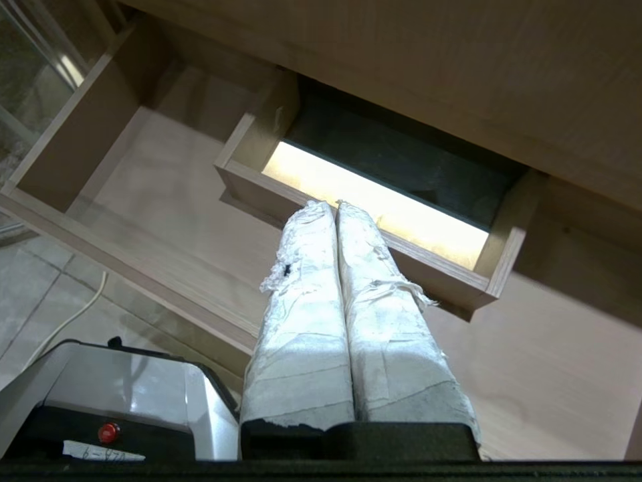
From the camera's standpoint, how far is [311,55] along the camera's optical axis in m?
0.50

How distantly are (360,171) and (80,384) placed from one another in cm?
52.1

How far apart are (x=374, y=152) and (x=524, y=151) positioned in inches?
10.23

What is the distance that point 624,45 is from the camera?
33.1 cm

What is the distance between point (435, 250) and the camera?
66.3 centimetres

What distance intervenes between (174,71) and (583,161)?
608 mm

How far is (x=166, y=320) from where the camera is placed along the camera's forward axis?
83.1 cm

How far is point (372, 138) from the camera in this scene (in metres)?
0.71

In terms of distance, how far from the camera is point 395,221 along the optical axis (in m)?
0.68

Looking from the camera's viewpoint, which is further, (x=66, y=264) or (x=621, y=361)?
(x=66, y=264)

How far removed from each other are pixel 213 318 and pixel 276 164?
0.32 meters

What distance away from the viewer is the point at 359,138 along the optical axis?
0.71m

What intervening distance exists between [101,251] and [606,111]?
0.54 meters

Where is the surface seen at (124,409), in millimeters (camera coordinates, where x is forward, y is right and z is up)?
(585, -272, -233)

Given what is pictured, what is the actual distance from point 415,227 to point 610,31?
37.7cm

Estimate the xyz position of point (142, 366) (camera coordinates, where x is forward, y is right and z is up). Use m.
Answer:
(0.601, -0.253, -0.178)

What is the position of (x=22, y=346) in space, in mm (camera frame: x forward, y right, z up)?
(810, -580, -205)

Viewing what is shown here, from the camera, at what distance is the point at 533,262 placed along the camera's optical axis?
637mm

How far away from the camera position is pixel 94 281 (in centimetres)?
84.2

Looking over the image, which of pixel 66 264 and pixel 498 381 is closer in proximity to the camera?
pixel 498 381
